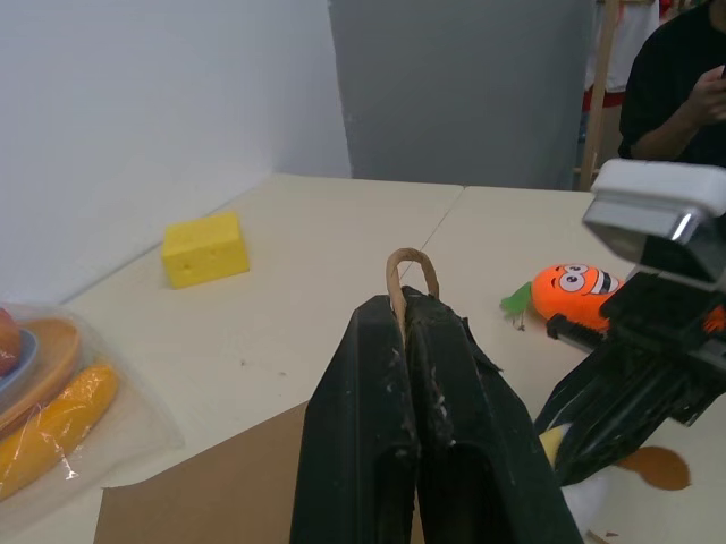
<question>Estimate the camera's range to pixel 659,234. I need it in m. Roughly is fine.</question>
<answer>Roughly 0.15 m.</answer>
<question>Of the carrot plush toy at pixel 574,297 and pixel 432,349, which sits deeper in the scene?</question>
<answer>It would be the carrot plush toy at pixel 574,297.</answer>
<question>Pixel 463,407 is how far from the camera (m)? Roughly is fine.</question>
<answer>About 0.06 m from the camera.</answer>
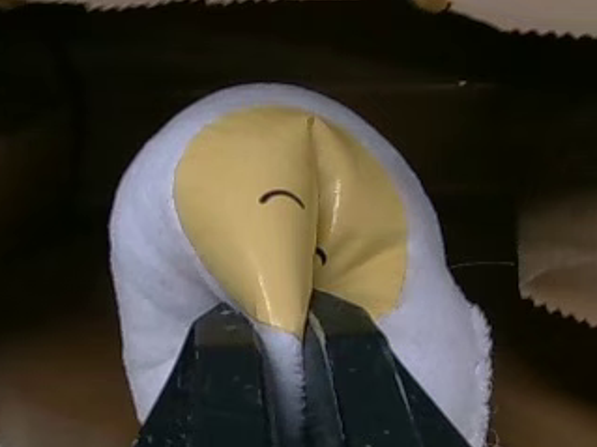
<question>Estimate the camera's range to the white-and-yellow plush toy at pixel 294,251. I need it in m. Roughly is fine.</question>
<answer>Roughly 0.09 m.</answer>
<question>Of pixel 408,444 and pixel 349,296, which sits deeper in the scene?</question>
<answer>It would be pixel 349,296.</answer>
<question>Pixel 296,296 is how far from the camera (m)? Roughly is fine.</question>
<answer>About 0.09 m from the camera.</answer>
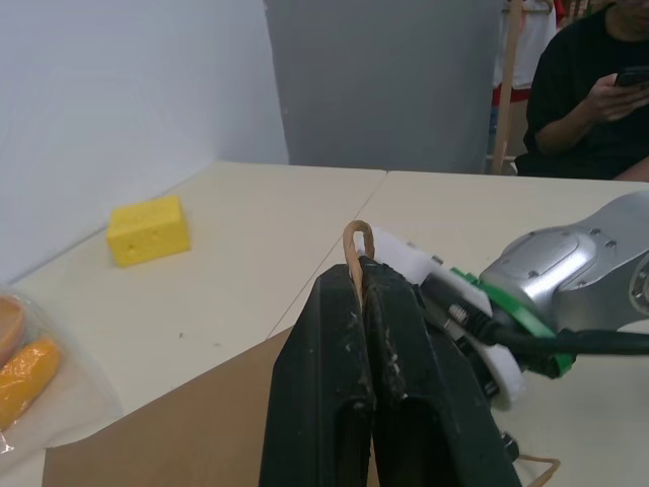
<question>Estimate the camera's range to pixel 379,182. I need it in m. Roughly is fine.</question>
<answer>Roughly 0.71 m.</answer>
<question>Of pixel 173,222 and the seated person at pixel 598,91, which sits deeper in the scene?</question>
<answer>It would be the seated person at pixel 598,91.</answer>
<question>Pixel 495,356 is how far from the camera (m)? Roughly is fine.</question>
<answer>About 0.17 m from the camera.</answer>
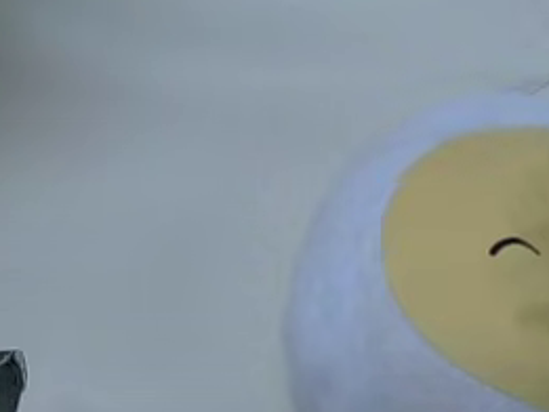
<question>Estimate the camera's range to the white-and-yellow plush toy at pixel 516,389. I need it in m. Roughly is fine.</question>
<answer>Roughly 0.09 m.</answer>
<question>Of pixel 449,352 and pixel 533,135, which sits deeper in the scene?</question>
<answer>It would be pixel 533,135.</answer>
<question>Pixel 413,396 is how far from the camera (m)? Roughly is fine.</question>
<answer>About 0.10 m from the camera.</answer>
